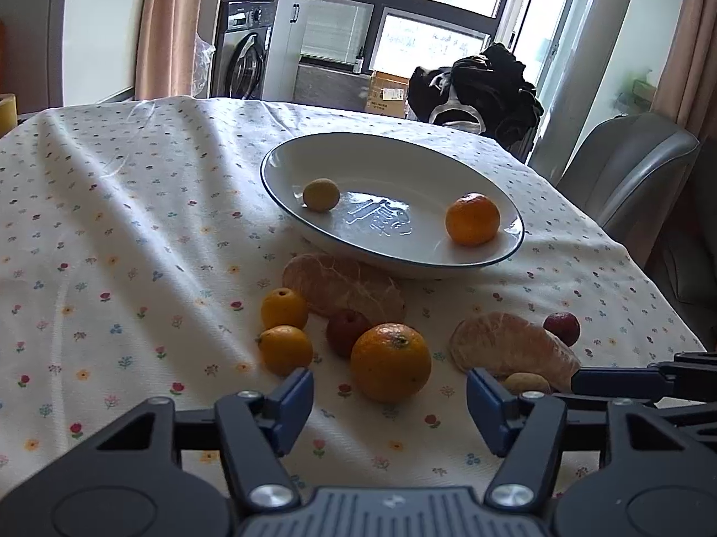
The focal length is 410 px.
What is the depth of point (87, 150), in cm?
31.7
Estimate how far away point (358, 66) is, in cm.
260.6
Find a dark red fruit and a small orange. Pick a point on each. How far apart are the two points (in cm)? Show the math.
Dark red fruit: at (563, 325), depth ≈ 25.9 cm
Small orange: at (284, 305), depth ≈ 20.9 cm
Offset in the image plane ≈ 17.2 cm
Depth offset = 25.9 - 20.9 = 5.0 cm
Total distance = √(offset in the image plane² + depth offset²) = √(17.2² + 5.0²) = 17.9 cm
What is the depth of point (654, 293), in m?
0.371
